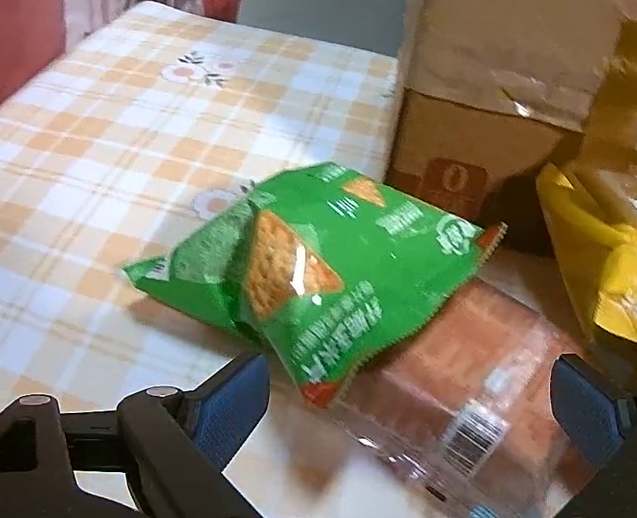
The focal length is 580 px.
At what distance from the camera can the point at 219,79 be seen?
0.46 m

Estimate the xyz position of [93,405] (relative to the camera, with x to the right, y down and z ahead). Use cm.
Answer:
(-10.2, 6.5, 24.0)

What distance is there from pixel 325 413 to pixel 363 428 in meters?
0.03

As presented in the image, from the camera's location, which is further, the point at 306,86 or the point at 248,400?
the point at 306,86

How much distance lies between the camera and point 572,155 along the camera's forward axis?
0.953 ft

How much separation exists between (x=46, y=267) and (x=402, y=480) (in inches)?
8.34

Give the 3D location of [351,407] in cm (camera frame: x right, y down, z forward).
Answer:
(1.2, 5.9, 22.5)

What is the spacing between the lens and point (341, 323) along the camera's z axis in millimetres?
214

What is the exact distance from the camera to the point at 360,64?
1.686 ft

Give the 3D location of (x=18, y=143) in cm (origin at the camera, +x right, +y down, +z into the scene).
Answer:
(-21.7, -7.7, 36.9)

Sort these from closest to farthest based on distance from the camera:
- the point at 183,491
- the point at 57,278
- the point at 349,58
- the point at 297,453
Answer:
the point at 183,491 < the point at 297,453 < the point at 57,278 < the point at 349,58

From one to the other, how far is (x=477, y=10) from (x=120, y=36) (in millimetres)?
385

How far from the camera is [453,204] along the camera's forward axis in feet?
1.08

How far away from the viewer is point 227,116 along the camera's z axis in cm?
42.0

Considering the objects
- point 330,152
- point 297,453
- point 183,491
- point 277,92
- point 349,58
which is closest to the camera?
point 183,491

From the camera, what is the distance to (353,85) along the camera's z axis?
480mm

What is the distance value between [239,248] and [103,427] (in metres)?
0.15

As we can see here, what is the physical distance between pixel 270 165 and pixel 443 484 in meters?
0.24

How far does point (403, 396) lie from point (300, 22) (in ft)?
3.98

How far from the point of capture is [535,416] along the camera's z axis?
20.9 cm

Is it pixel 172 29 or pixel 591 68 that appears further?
pixel 172 29

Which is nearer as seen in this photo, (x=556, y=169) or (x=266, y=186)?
(x=266, y=186)

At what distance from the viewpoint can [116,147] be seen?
37.7 centimetres
